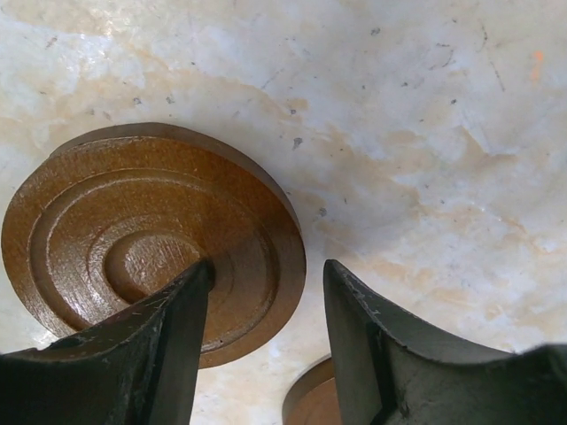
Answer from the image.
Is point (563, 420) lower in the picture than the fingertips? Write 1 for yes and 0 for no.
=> 1
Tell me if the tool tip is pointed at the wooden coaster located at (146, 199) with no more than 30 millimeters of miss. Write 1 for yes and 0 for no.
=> 0
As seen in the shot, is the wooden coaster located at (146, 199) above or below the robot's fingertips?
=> above
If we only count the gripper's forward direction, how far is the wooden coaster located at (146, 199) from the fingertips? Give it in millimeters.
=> 6 millimeters
